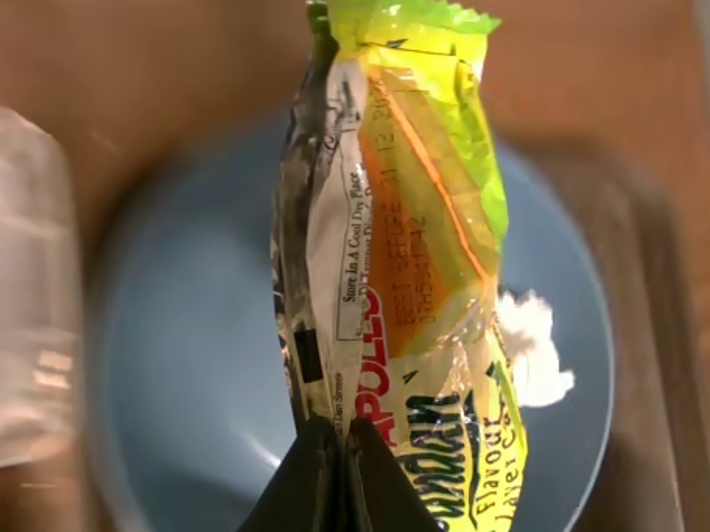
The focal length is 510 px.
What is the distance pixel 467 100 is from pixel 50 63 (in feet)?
0.63

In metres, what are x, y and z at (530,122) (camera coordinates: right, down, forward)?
(0.095, -0.078, 0.278)

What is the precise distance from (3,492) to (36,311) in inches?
2.79

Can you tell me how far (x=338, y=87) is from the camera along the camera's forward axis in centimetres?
10.7

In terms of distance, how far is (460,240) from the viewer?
111 millimetres

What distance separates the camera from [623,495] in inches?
10.39

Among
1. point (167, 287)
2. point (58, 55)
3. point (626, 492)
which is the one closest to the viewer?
point (167, 287)

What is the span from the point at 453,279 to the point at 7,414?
0.604 feet

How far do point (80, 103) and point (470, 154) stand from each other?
18.2cm

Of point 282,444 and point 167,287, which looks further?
point 282,444

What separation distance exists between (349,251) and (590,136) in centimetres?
24.4

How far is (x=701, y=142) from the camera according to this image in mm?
311

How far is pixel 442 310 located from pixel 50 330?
6.56 inches

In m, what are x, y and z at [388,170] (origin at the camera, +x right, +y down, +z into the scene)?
(0.007, -0.021, 0.111)

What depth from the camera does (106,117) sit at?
218 mm

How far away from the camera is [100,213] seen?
0.695ft

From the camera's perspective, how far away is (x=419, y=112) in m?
0.12

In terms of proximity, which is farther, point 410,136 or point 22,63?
point 22,63

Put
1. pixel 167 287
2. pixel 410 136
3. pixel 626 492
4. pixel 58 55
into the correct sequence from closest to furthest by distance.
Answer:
pixel 410 136
pixel 167 287
pixel 58 55
pixel 626 492

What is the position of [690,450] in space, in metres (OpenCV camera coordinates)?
(0.181, 0.100, 0.279)

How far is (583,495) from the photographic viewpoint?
20.0 cm

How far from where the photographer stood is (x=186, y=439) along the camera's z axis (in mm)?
200

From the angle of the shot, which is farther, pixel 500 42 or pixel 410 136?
pixel 500 42
